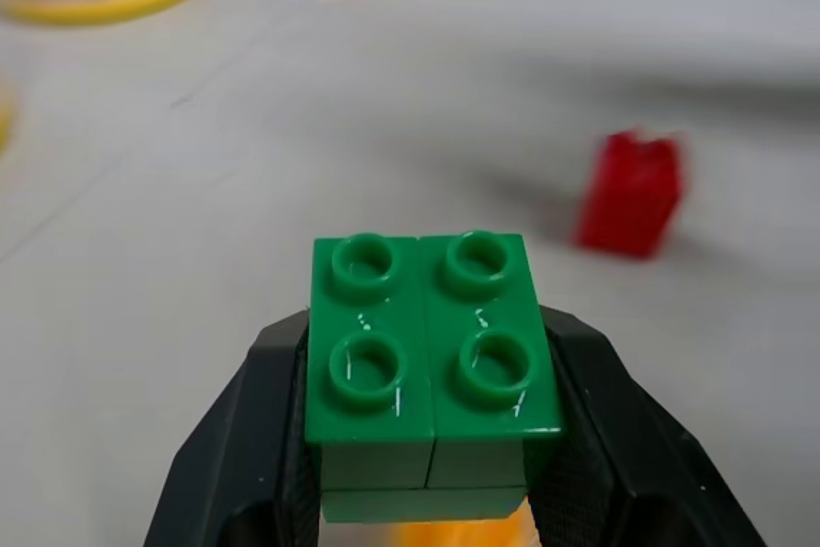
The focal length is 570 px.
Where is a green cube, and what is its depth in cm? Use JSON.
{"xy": [369, 424], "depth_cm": 6.8}
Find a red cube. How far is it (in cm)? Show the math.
Position in the image: (637, 191)
Endpoints: (620, 254), (647, 142)
Apparent span = √((647 - 620)² + (254 - 142)²) = 115 px
Actual span ≈ 4.4 cm
Distance from the camera = focal length × actual span / apparent span = 570 × 4.4 / 115 = 21.8 cm
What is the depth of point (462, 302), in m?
0.08
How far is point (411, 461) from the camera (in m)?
0.07
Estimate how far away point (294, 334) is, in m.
0.08
